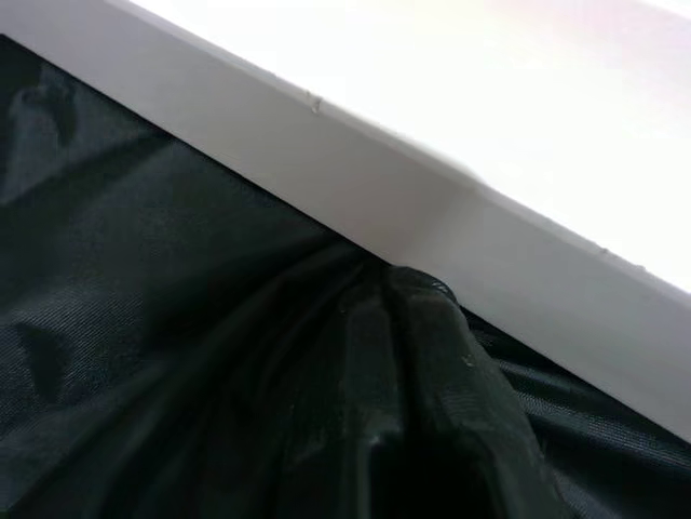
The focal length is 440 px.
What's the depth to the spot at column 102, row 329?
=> Somewhere near 8.9 centimeters.
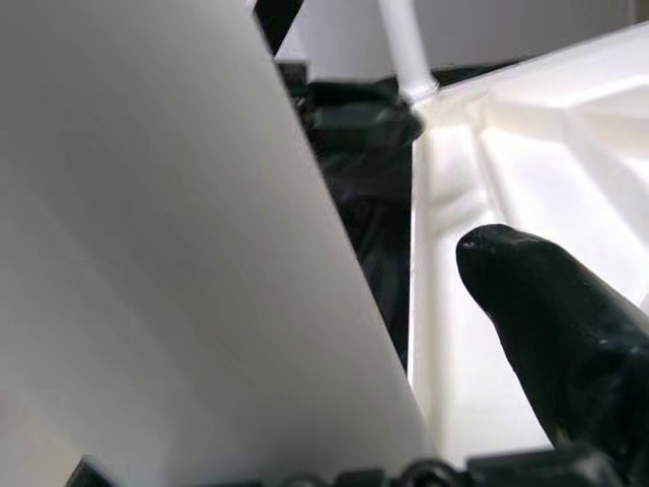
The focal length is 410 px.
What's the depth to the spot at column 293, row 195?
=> Somewhere near 6.5 centimeters.
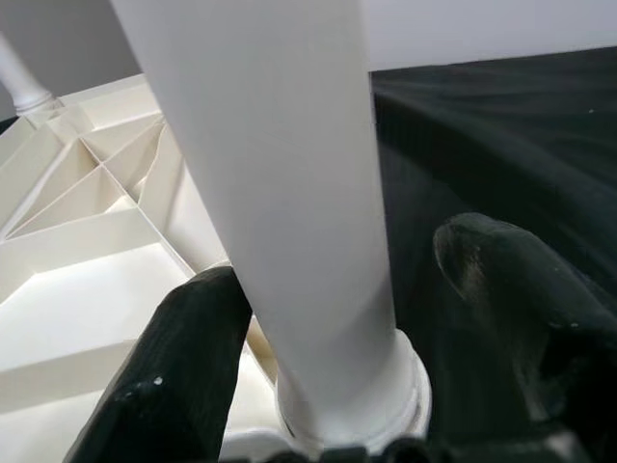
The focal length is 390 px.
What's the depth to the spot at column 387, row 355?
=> Somewhere near 9.7 centimeters.
